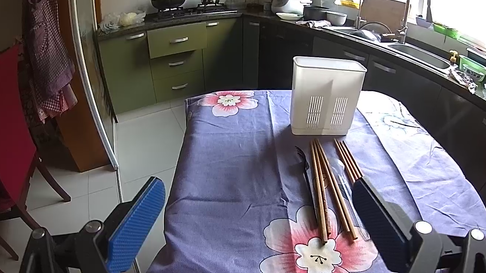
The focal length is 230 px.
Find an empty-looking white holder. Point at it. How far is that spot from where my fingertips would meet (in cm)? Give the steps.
Where the fingertips would meet: at (257, 175), depth ≈ 13.1 cm
Empty-looking white holder: at (325, 86), depth ≈ 42.8 cm
Forward = object depth - fingertip depth = 42.8 - 13.1 = 29.7 cm
Right of the fingertips ≈ 13.5 cm
Down from the fingertips ≈ -9.5 cm
Straight-line distance = √(forward² + right² + down²) = √(29.7² + 13.5² + (-9.5)²) = 34.0 cm
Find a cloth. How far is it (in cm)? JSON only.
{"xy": [242, 270], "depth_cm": 24.1}
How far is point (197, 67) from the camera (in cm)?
196.6
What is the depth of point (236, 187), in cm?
36.8
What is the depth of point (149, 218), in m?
0.092
